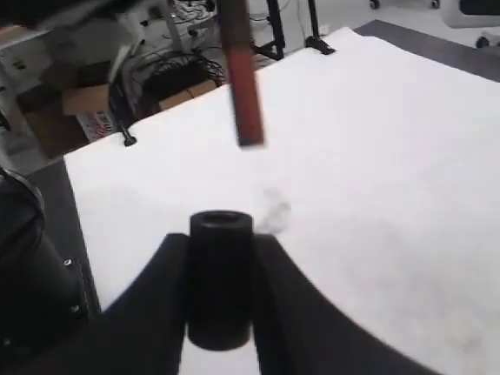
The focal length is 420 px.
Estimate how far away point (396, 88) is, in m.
0.66
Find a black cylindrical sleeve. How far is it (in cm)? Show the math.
Position in the image: (219, 288)
Opposite edges: (221, 210), (221, 351)
Size in pixels = 351 − 210 = 141 px
Real size ≈ 3.6 cm
Depth = focal length × real size ÷ size in pixels = 420 × 3.6 ÷ 141 = 10.7 cm
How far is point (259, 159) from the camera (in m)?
0.60
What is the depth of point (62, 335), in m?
0.43
